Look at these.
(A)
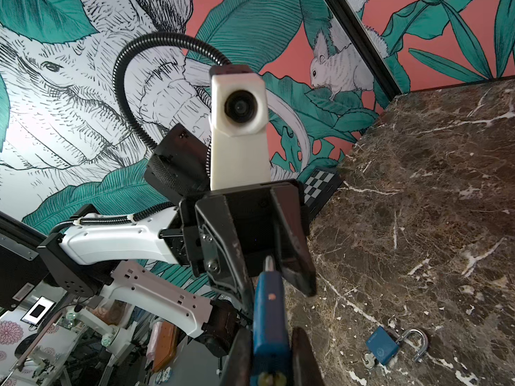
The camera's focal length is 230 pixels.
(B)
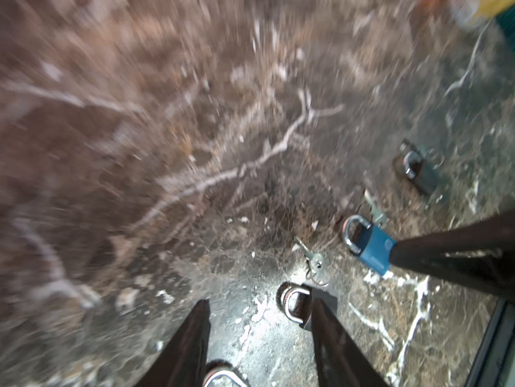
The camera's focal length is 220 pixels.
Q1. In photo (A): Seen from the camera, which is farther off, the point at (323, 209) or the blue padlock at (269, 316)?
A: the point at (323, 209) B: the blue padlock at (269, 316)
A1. A

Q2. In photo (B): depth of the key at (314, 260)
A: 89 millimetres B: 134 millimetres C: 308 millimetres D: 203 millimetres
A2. D

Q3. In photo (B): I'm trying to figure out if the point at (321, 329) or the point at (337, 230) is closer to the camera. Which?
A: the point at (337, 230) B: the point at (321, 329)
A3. B

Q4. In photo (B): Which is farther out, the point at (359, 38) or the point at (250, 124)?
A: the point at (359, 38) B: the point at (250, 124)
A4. A

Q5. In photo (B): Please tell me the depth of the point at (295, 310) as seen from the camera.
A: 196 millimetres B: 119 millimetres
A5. A

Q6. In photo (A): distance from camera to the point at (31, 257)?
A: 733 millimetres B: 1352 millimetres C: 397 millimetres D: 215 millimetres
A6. A

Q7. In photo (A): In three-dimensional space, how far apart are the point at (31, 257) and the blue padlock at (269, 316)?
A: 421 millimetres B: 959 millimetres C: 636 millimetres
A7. B

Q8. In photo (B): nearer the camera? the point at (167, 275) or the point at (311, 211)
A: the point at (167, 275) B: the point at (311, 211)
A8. A

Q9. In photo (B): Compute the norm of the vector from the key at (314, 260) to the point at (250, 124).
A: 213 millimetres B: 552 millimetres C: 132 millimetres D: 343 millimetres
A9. C

